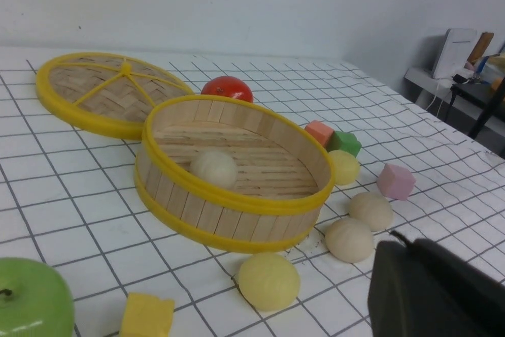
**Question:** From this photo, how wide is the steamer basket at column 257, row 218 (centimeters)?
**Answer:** The steamer basket at column 257, row 218: about 19.5cm.

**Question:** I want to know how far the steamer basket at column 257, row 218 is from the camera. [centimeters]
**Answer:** Approximately 43.6cm.

